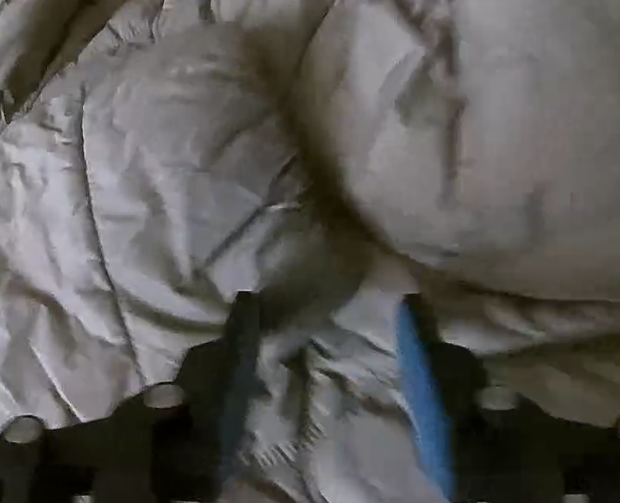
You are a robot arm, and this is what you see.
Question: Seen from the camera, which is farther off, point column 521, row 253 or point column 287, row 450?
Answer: point column 287, row 450

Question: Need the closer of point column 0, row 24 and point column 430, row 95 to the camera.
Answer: point column 430, row 95

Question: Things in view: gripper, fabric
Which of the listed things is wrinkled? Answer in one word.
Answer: Fabric

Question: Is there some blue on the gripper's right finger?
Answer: Yes, there is

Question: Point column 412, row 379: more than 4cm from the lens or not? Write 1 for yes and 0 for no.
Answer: 1

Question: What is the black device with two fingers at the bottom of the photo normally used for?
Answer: Gripping and picking up objects

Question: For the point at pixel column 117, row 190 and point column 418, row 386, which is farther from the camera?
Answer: the point at pixel column 117, row 190

